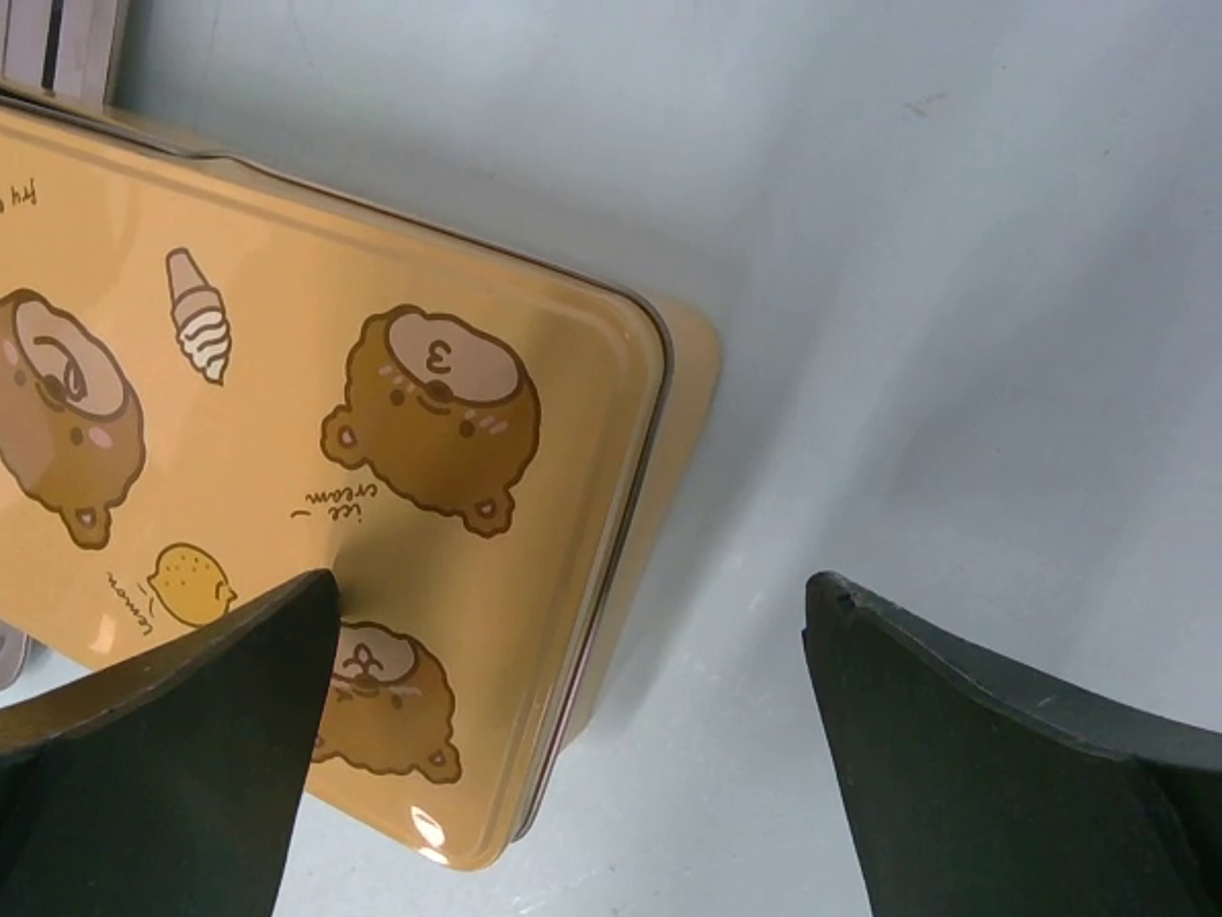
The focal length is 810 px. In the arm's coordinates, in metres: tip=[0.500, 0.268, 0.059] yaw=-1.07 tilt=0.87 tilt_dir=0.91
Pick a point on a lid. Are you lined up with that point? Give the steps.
Lid: pixel (204, 380)
Going straight down, the gripper lands at: (567, 571)
Offset right in the picture ≈ -0.066 m
Offset up in the picture ≈ 0.035 m
Picture right, in the arm's axes = (cos(yaw), sin(yaw)) = (cos(-1.07), sin(-1.07)) = (0.480, -0.877)
Picture up, in the arm's axes = (-sin(yaw), cos(yaw)) = (0.877, 0.480)
Move = offset right × picture right + offset up × picture up = -0.066 × (0.480, -0.877) + 0.035 × (0.877, 0.480) = (-0.001, 0.075) m
Target = tip + move = (0.500, 0.268) + (-0.001, 0.075) = (0.499, 0.343) m
Length of the move = √((-0.001)² + 0.075²) = 0.075 m
Lined up (within 0.02 m)? 0.075 ≥ 0.02, so no
